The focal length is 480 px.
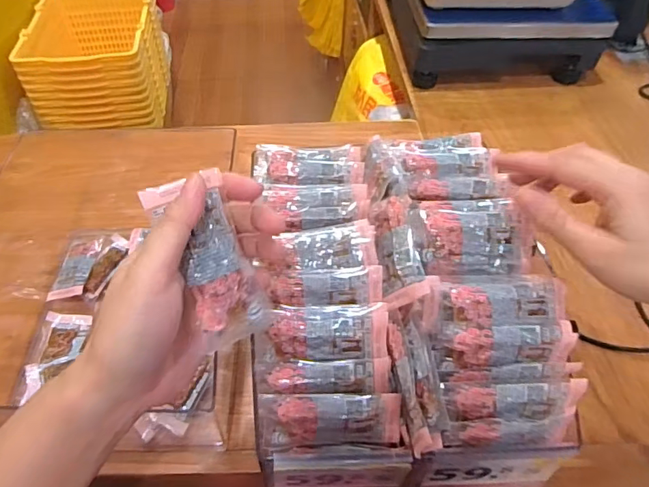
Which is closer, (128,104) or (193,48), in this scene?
(128,104)

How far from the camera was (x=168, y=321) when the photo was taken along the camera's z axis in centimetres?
21.7

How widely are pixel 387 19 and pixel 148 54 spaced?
686 mm

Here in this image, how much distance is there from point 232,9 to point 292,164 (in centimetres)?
232.2

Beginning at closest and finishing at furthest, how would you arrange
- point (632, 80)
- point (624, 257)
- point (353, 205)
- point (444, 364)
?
point (624, 257)
point (444, 364)
point (353, 205)
point (632, 80)

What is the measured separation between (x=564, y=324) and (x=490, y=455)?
9.9 centimetres

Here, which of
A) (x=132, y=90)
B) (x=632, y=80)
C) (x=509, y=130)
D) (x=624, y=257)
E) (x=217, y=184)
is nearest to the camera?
(x=217, y=184)

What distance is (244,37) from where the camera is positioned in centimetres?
229.1

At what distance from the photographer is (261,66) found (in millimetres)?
2192

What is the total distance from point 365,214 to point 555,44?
0.565 metres

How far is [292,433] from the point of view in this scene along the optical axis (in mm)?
312

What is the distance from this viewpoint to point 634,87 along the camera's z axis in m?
0.797

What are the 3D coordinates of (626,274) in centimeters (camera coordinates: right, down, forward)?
(16.9, 1.8, 29.4)

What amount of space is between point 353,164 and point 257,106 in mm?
1739

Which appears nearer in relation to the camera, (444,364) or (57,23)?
(444,364)

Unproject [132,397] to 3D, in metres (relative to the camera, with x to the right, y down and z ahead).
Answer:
(-0.094, 0.074, 0.222)

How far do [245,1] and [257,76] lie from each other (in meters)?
0.585

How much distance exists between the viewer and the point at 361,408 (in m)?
0.311

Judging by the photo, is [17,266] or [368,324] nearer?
[368,324]

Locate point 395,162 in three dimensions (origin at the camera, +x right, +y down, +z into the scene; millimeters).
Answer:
(56, -67, 408)

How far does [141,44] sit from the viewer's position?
1.207m

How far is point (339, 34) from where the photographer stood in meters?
1.517

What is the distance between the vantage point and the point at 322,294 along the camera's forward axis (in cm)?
33.6
